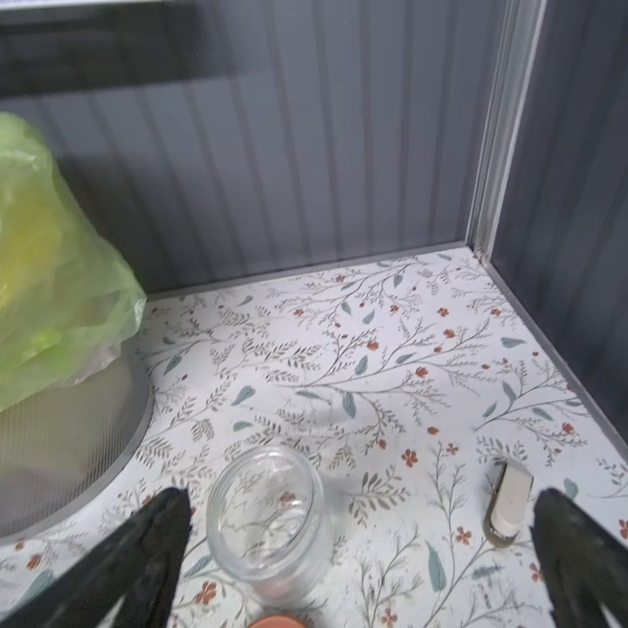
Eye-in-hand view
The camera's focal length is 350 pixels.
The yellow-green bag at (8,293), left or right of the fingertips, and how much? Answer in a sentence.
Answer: With respect to the gripper tips, the lateral displacement of the yellow-green bag at (8,293) is 22.1 cm left.
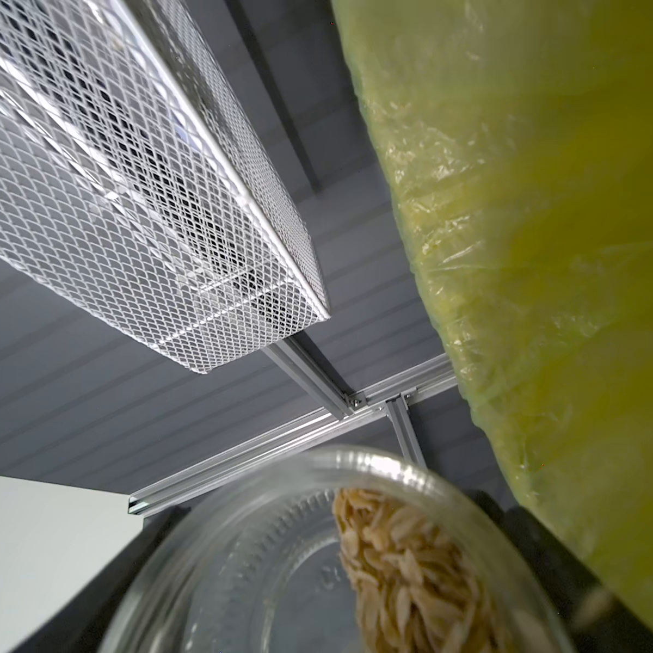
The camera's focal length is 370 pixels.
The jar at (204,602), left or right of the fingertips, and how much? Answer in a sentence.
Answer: With respect to the gripper tips, the lateral displacement of the jar at (204,602) is 3.7 cm left.
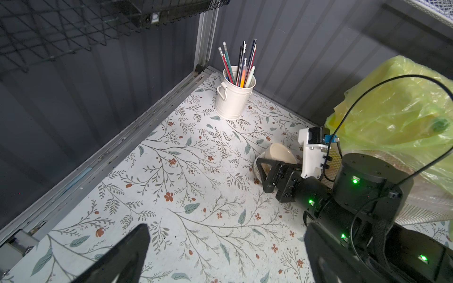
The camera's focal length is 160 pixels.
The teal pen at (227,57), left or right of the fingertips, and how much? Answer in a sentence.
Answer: With respect to the gripper tips, the lateral displacement of the teal pen at (227,57) is 0.3 cm right.
